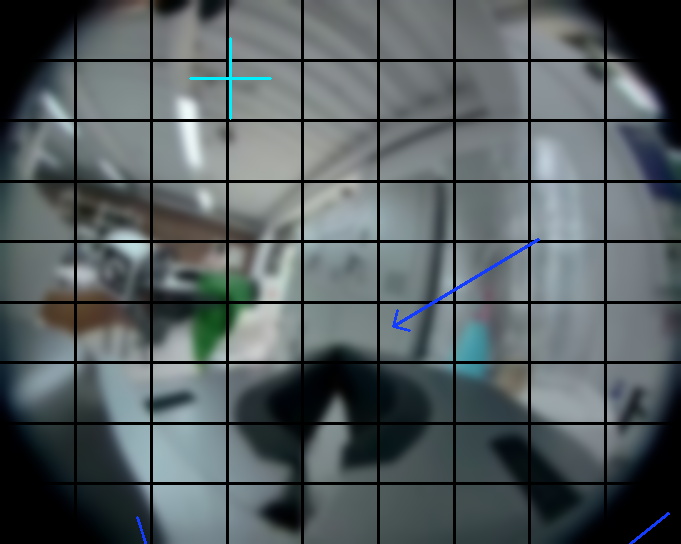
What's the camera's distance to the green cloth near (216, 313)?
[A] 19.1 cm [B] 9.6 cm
A
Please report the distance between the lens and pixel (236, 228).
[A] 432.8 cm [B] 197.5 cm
A
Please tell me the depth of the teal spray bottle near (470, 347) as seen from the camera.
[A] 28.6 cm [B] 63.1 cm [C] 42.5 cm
A
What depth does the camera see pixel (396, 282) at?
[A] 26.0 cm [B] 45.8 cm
B
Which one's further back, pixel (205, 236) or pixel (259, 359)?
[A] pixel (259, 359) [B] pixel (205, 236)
B
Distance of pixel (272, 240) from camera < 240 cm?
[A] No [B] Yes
A
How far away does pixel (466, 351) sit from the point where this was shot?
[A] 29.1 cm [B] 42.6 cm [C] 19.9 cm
A
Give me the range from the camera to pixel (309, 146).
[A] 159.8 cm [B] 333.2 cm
A
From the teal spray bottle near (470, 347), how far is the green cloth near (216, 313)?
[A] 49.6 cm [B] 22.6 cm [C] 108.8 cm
A
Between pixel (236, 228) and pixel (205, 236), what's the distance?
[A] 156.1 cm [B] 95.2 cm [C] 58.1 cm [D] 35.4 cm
B
